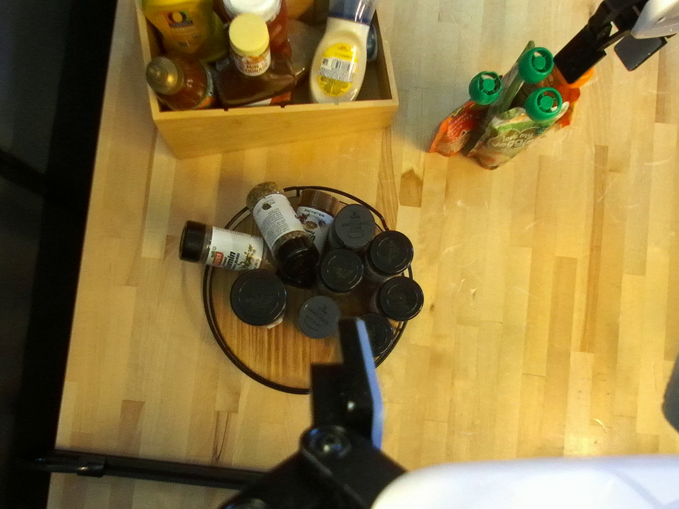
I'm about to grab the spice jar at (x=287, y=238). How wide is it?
4.1 cm or so.
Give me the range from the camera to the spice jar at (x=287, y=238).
Approximately 57.1 cm.
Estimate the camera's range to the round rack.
It's about 66.3 cm away.
